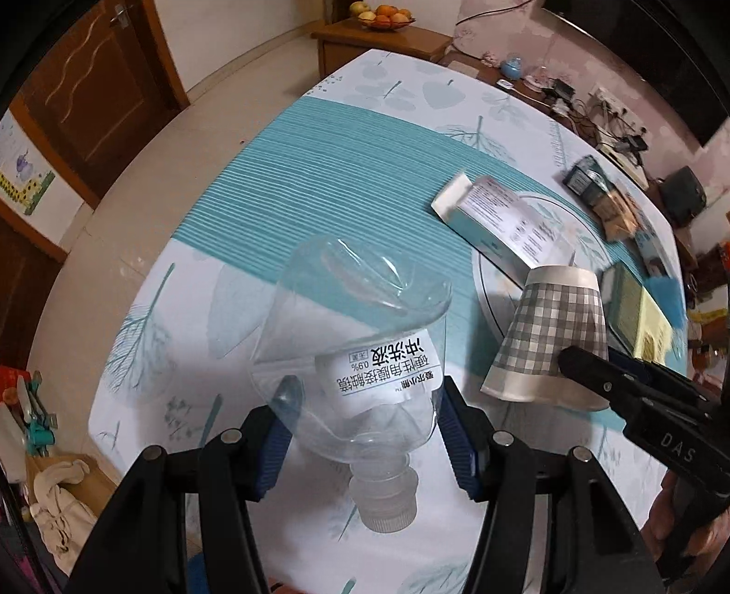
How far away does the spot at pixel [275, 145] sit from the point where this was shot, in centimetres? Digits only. 23.7
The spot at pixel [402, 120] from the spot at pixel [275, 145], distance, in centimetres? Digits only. 13.5
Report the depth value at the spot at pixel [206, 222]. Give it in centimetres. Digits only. 20.4
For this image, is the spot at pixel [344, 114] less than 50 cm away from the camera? Yes
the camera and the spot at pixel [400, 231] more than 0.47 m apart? No
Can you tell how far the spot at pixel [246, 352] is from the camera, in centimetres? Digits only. 17.3
